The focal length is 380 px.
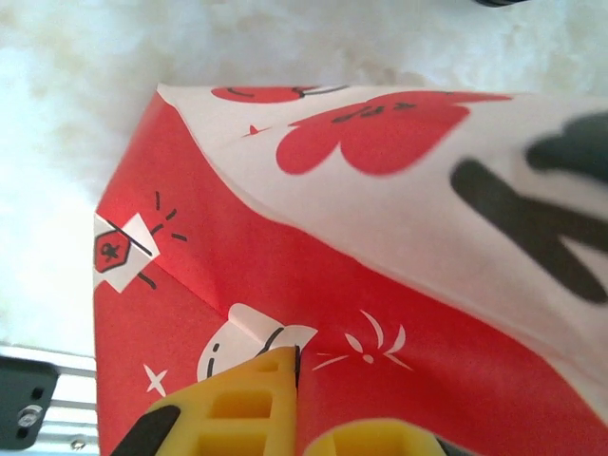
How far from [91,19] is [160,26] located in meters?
0.036

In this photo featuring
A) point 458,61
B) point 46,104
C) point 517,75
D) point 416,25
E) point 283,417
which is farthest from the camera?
point 517,75

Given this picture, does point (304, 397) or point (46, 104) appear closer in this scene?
point (304, 397)

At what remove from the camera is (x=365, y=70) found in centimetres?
27.0

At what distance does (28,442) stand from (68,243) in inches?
6.31

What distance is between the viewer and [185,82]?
0.232 meters

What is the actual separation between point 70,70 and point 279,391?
0.733 ft

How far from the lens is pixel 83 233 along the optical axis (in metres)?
0.241

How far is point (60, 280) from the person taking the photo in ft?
0.809

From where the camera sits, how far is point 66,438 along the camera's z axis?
0.944 ft

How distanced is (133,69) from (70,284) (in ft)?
0.480

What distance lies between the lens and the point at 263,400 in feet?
0.236

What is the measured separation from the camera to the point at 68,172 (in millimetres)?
227

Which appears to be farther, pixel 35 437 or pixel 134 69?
pixel 35 437

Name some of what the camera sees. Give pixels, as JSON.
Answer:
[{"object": "red-and-white printed paper bag", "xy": [285, 275]}]

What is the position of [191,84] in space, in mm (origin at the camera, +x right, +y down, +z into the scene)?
(-67, -92, 233)

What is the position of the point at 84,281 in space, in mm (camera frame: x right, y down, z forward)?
(-145, 34, 252)

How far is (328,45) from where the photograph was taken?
255 millimetres
